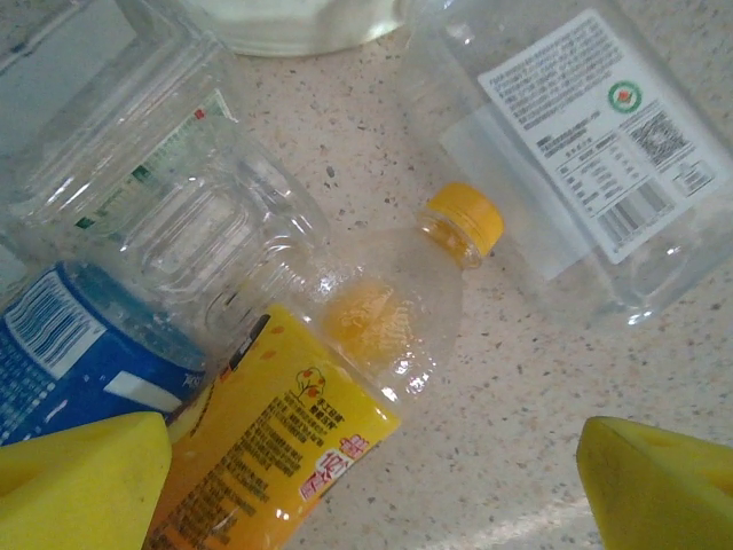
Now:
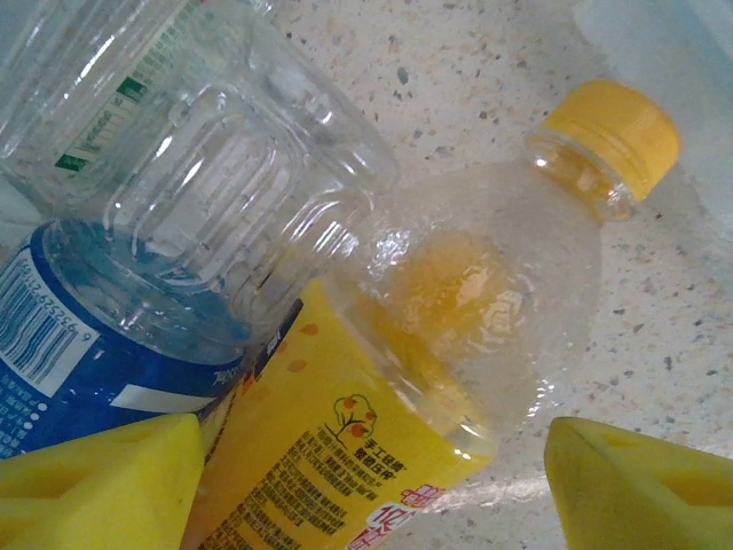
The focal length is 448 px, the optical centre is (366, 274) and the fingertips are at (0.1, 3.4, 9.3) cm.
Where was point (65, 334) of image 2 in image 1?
[80, 328]
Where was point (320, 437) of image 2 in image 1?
[285, 399]
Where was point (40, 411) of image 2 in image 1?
[48, 391]
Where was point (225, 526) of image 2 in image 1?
[210, 475]
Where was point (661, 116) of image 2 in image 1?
[491, 204]
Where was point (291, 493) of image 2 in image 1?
[263, 444]
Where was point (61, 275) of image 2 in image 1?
[80, 287]
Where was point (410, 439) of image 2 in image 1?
[347, 397]
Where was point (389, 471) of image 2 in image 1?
[333, 422]
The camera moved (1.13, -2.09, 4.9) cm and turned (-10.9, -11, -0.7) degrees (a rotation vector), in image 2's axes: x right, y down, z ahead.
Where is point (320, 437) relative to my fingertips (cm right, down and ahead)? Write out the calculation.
Same point in image 1: (285, 399)
Lens distortion: small
With the camera's turn undone = (285, 399) rotated by (10.9, 11, 0.7) degrees = (372, 309)
Disparity in y = 309 - 437 = -128 px
Pixels from centre = 309 - 274 = 35 px
Depth = (focal length × move down - pixels from centre × move ahead) / disparity = (448 × (-2.09) - 35 × 4.9) / (-128) = (-936.32 - 171.5) / (-128) = -1107.82 / (-128) = 8.7 cm
Right of the camera = (x - centre x) × depth / focal length = (320 - 366) × 8.7 / 448 = -0.9 cm
Down from the camera = (y - centre y) × depth / focal length = (437 - 274) × 8.7 / 448 = 3.2 cm
From the fingertips = (right, down, depth) - fingertips = (-0.9, 3.2, 8.7) - (0.1, 3.4, 9.3) = (-1.0, -0.2, -0.6) cm
Between the fingers? yes
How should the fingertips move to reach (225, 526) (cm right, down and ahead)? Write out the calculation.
Same point in image 1: (210, 475)
Lens distortion: small
With the camera's turn undone = (210, 475) rotated by (10.9, 11, 0.7) degrees = (306, 372)
Disparity in y = 372 - 526 = -154 px
Pixels from centre = 372 - 274 = 98 px
Depth = (focal length × move down - pixels from centre × move ahead) / disparity = (448 × (-2.09) - 98 × 4.9) / (-154) = (-936.32 - 480.2) / (-154) = -1416.52 / (-154) = 9.2 cm
Right of the camera = (x - centre x) × depth / focal length = (225 - 366) × 9.2 / 448 = -2.9 cm
Down from the camera = (y - centre y) × depth / focal length = (526 - 274) × 9.2 / 448 = 5.2 cm
From the fingertips = (right, down, depth) - fingertips = (-2.9, 5.2, 9.2) - (0.1, 3.4, 9.3) = (-3.0, 1.8, -0.1) cm
Between the fingers? maybe
